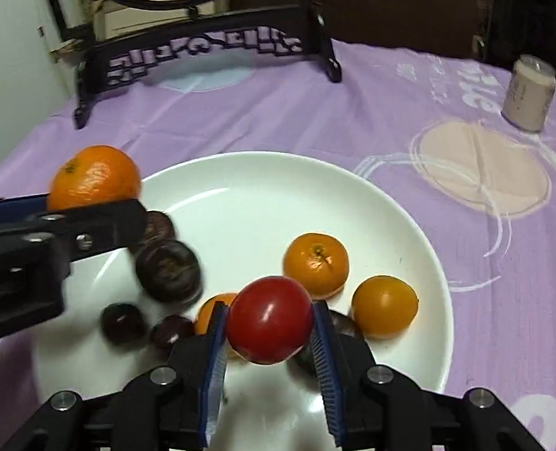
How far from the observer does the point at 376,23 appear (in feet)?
2.998

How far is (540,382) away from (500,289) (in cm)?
7.7

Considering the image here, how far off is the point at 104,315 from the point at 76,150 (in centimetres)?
28.7

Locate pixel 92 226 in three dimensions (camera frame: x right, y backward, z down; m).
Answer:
(-0.060, -0.098, 0.000)

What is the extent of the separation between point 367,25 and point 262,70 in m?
0.684

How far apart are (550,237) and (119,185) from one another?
1.054 feet

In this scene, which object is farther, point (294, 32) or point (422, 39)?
point (422, 39)

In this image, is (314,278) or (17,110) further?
(17,110)

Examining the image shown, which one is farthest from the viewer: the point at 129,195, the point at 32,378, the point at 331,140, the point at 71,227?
the point at 331,140

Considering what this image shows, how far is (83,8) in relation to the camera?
1.068 meters

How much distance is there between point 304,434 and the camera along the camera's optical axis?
0.155m

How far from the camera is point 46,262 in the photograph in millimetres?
61

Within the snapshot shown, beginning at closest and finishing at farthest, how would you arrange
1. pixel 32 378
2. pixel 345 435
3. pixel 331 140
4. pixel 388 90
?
pixel 345 435 → pixel 32 378 → pixel 331 140 → pixel 388 90

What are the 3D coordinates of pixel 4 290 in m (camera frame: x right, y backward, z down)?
(-0.057, -0.053, 0.014)

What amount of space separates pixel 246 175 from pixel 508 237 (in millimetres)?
223

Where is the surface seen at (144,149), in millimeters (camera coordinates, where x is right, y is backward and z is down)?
(-147, -350, -84)

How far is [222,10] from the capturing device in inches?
38.78

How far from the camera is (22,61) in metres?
0.921

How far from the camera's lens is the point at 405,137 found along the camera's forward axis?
1.100 ft

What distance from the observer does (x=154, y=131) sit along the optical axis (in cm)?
37.5

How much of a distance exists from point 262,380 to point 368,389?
121 millimetres

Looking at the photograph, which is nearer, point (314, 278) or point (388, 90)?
point (314, 278)

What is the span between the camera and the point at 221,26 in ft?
1.380
